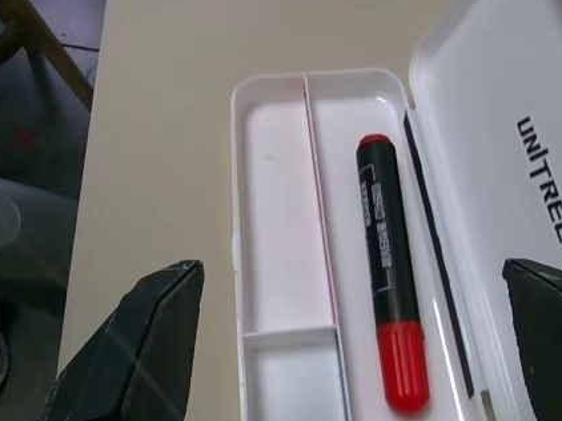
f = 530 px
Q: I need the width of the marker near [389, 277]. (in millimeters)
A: 16 mm
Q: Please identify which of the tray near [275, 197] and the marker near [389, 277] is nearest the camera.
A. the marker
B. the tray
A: A.
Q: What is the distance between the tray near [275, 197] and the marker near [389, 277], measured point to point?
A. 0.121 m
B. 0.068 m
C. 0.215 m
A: B.
